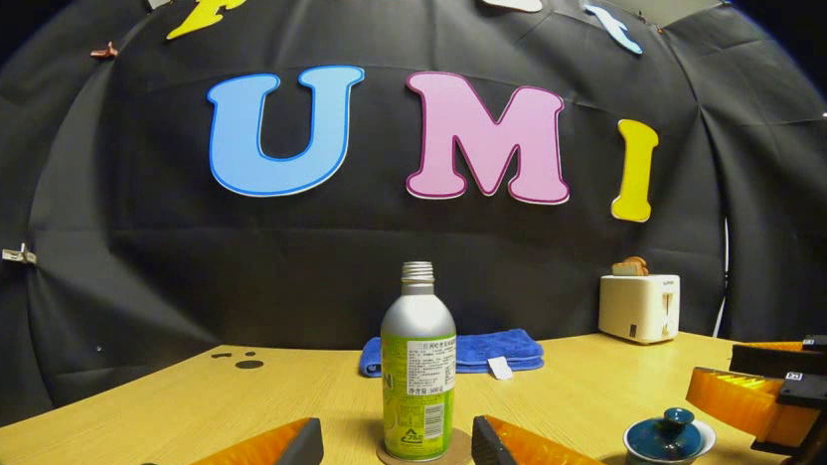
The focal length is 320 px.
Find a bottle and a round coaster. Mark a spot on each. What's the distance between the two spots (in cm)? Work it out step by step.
Bottle: at (419, 331), depth ≈ 24.3 cm
Round coaster: at (454, 460), depth ≈ 25.1 cm
Difference in the image plane ≈ 15.4 cm
Depth difference = 25.1 − 24.3 = 0.8 cm
Straight-line distance = √(difference in the image plane² + depth difference²) = √(15.4² + 0.8²) = 15.4 cm
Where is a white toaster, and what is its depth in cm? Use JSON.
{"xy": [640, 298], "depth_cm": 56.1}
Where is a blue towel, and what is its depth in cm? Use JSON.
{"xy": [512, 346], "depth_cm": 58.7}
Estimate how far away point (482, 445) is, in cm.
12.3
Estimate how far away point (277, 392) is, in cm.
43.4
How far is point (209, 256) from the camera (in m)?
0.580
